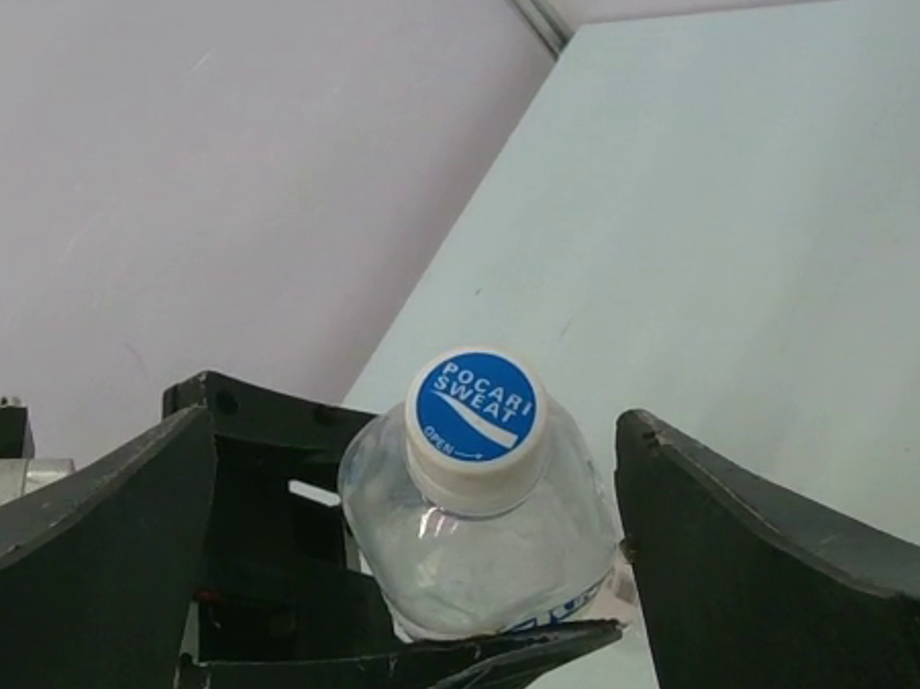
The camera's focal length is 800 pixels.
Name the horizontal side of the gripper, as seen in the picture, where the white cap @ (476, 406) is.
Right.
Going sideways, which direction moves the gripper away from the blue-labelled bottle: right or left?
Left.
